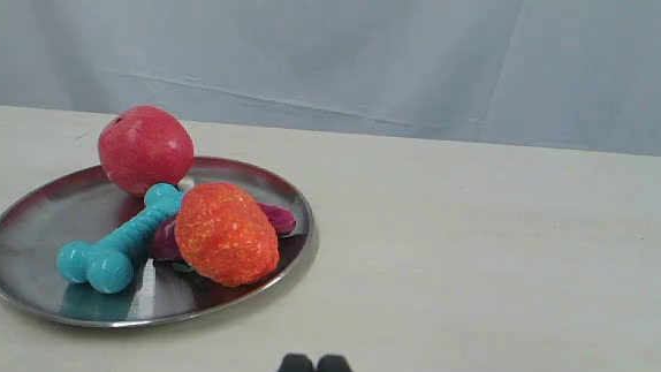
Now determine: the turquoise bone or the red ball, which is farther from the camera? The red ball.
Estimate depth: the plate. 18.6 in.
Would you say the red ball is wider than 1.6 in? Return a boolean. True
